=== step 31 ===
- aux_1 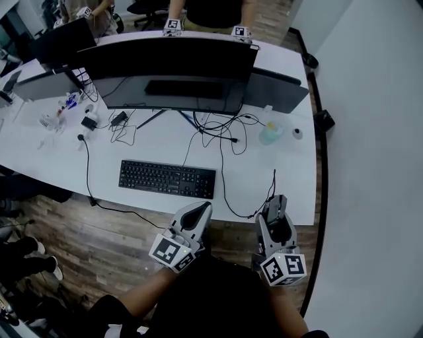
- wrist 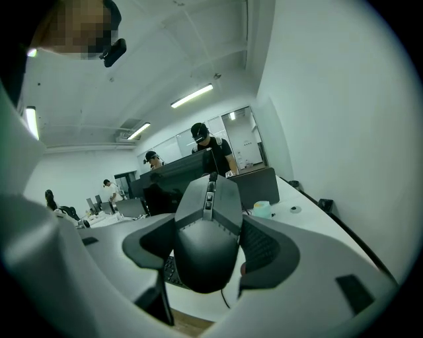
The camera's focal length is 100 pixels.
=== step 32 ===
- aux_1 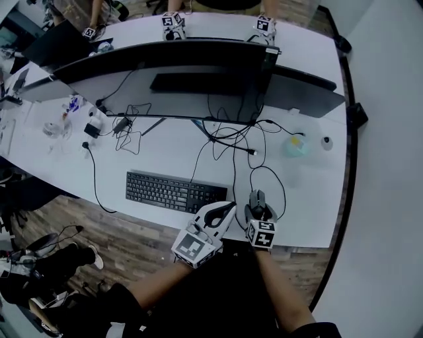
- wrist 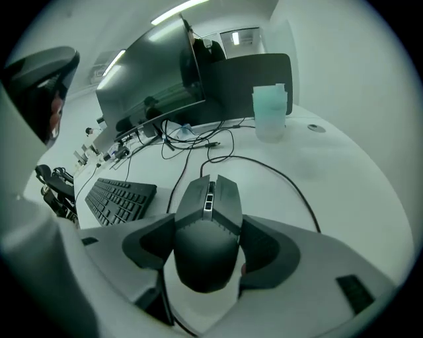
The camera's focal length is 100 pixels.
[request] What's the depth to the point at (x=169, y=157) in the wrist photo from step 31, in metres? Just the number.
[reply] 3.48
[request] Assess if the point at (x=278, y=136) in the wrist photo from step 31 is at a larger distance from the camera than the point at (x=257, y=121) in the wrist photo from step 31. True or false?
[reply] false
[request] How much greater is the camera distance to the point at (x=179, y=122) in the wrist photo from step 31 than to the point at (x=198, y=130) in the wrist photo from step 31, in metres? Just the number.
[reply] 2.10
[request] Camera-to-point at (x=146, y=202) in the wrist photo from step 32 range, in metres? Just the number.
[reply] 0.15
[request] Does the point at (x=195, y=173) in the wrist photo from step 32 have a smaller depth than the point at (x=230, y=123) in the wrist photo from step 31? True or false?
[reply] true
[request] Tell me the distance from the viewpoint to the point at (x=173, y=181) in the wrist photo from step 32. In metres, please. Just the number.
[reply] 0.22
